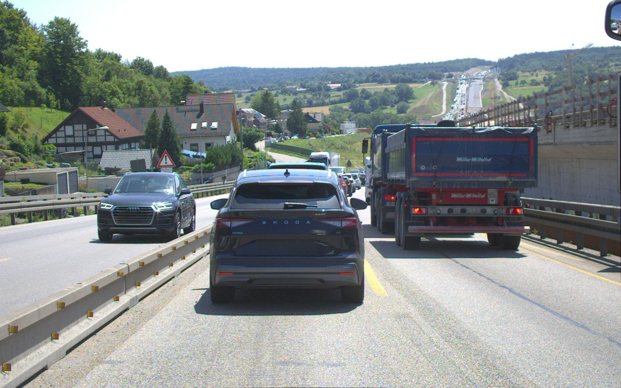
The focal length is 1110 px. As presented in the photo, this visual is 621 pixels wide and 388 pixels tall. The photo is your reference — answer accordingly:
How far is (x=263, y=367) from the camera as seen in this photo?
28.8 feet

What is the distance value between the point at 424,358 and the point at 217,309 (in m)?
3.90

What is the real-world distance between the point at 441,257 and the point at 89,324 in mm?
11109

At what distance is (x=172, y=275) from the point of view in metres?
15.5

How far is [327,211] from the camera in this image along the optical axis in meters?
12.1

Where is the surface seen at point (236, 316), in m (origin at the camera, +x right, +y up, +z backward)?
(-0.78, -1.36, -12.02)

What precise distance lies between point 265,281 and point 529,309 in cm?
306

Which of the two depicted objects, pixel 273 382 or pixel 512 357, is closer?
pixel 273 382

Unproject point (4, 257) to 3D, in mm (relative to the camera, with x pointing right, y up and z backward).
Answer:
(-5576, -1223, -20348)

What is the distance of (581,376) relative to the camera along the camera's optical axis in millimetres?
8413

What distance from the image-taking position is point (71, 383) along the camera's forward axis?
8095 millimetres

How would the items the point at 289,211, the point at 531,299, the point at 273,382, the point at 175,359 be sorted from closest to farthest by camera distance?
the point at 273,382 < the point at 175,359 < the point at 289,211 < the point at 531,299

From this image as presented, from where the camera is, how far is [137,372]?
336 inches

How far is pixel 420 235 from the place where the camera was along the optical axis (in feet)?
72.1

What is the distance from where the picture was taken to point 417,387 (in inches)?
317

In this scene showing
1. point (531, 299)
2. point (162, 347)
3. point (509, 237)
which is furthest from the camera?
point (509, 237)

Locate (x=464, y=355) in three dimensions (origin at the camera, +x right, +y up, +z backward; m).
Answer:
(1.33, -1.40, -9.45)

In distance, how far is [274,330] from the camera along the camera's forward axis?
10945 mm

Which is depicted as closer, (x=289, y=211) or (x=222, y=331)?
(x=222, y=331)

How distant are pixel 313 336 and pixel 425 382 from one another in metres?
2.50

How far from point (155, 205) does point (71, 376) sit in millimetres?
17914

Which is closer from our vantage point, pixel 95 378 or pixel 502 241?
pixel 95 378

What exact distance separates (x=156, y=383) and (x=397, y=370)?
1895mm
